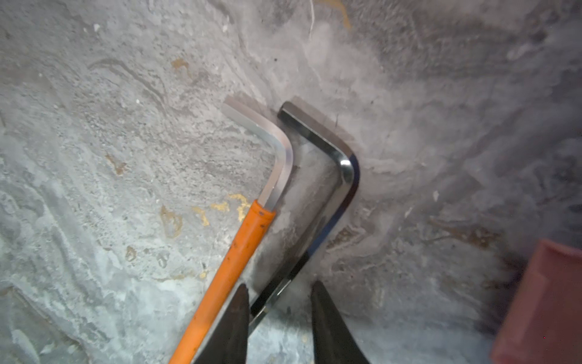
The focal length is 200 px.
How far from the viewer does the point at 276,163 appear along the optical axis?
93 millimetres

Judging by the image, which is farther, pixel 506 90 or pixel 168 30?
pixel 168 30

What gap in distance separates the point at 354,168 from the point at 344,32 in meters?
0.053

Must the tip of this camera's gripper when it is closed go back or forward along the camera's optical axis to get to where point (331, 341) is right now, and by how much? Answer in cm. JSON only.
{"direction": "back", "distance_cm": 3.2}

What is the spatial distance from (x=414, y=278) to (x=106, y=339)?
0.592ft

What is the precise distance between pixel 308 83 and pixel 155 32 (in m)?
0.079

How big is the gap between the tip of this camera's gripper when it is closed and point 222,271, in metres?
0.027

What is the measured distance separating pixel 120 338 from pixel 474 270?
0.192m

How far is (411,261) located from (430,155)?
0.143 feet

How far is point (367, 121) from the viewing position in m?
0.086

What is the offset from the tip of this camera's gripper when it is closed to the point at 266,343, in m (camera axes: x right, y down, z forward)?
(-0.004, 0.031, 0.012)

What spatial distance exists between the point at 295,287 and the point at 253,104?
85 mm

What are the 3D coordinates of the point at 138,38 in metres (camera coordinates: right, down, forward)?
(-0.069, -0.066, 0.102)

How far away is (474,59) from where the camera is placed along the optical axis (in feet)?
0.250

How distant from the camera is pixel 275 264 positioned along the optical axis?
101 millimetres

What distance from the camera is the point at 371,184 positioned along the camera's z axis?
88 mm

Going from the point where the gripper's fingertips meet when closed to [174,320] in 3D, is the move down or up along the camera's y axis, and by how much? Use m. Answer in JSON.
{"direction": "down", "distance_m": 0.025}

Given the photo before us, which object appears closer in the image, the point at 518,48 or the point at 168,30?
the point at 518,48

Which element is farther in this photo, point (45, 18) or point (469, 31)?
point (45, 18)

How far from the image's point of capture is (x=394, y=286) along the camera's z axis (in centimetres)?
9.1

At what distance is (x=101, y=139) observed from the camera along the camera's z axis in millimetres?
113

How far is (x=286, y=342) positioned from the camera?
4.10 inches

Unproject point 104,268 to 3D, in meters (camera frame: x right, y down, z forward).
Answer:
(-0.104, 0.051, 0.122)

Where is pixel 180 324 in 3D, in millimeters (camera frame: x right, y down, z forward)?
(-55, 77, 116)

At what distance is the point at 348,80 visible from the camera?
0.280ft
